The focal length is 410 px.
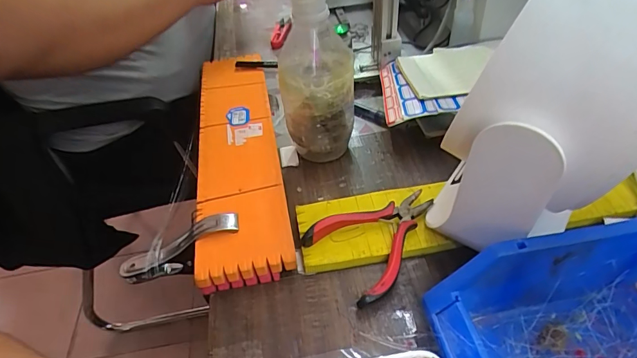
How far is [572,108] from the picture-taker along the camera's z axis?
0.689ft

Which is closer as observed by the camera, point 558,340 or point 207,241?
point 558,340

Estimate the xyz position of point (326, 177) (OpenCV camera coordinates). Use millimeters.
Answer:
(8, -2, 429)

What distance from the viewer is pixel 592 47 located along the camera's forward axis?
0.202 m

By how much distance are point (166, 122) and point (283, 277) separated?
448 millimetres

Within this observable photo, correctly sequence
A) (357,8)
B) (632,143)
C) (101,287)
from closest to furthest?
1. (632,143)
2. (357,8)
3. (101,287)

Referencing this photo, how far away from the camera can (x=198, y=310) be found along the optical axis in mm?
1113

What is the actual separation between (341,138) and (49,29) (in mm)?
554

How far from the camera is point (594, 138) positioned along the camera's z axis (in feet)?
0.686

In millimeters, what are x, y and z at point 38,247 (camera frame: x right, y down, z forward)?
(-492, 120, 714)

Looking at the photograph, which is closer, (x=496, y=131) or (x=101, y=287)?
(x=496, y=131)

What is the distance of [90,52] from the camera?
679mm

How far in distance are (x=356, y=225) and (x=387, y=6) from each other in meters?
0.239

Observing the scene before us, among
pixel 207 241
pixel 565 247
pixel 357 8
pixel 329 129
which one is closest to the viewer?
pixel 565 247

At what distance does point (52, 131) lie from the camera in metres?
0.690

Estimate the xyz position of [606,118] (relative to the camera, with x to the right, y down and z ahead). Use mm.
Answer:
(145, -30, 205)

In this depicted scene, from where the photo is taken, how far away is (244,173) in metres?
0.401

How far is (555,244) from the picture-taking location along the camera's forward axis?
0.249 meters

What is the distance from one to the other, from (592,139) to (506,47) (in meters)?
0.065

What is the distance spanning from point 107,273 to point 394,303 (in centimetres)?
128.6

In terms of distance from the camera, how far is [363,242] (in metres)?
0.347

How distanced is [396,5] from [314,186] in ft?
0.693

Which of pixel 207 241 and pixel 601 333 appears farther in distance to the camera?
pixel 207 241
